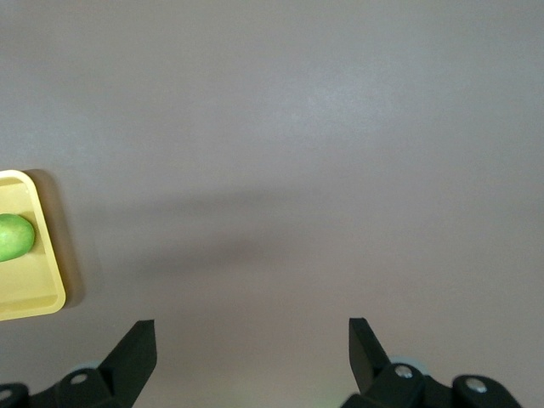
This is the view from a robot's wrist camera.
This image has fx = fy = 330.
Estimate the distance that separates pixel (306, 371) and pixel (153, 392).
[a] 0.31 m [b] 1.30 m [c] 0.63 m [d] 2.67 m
[a]
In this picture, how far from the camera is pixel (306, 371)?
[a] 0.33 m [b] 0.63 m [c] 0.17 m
[b]
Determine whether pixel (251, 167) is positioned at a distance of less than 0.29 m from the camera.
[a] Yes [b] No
[b]
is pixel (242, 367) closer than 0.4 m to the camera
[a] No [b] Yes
[a]
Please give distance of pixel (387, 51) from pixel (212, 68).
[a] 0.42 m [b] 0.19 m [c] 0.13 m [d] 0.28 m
[d]
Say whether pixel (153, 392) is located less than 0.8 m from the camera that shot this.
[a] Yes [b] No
[a]
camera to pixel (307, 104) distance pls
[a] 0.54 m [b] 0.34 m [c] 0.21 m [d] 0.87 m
[a]
